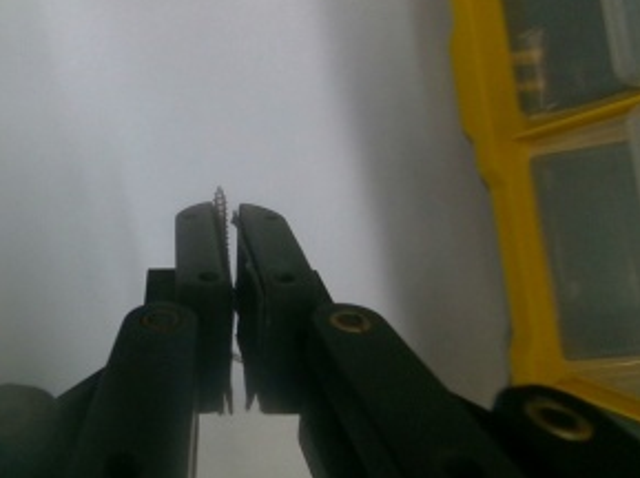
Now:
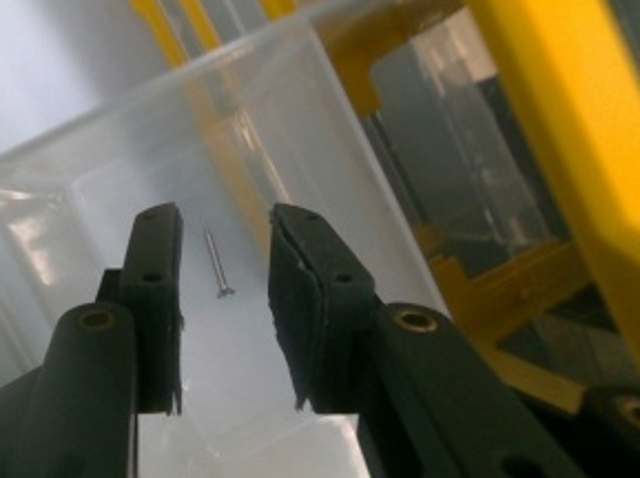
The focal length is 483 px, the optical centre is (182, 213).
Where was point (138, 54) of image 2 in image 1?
[456, 220]
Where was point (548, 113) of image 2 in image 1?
moved
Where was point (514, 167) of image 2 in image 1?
out of view
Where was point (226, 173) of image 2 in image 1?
hidden
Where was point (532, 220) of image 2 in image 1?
out of view
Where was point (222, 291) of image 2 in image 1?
out of view
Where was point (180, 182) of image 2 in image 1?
hidden
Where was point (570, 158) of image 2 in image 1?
moved
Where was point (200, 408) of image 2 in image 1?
out of view
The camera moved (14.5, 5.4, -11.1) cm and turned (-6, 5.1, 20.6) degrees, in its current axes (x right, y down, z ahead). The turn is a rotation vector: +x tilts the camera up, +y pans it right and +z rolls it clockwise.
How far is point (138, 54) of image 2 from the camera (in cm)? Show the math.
In image 1: (456, 220)
Lens distortion: small
Without the rotation = (456, 220) rotated by (6, -5.1, -20.6) degrees = (383, 84)
Shift in x = 383 − 138 = 245 px
Pixels from centre = 383 − 182 = 201 px
Depth = (focal length × move right − pixels from centre × move ahead) / shift = (483 × 14.5 − 201 × (-11.1)) / 245 = (7003.5 − (-2231.1)) / 245 = 9234.6 / 245 = 37.7 cm
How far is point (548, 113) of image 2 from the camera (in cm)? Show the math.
In image 1: it moved, so can't triangulate
Depth by eye ≈ 8.3 cm
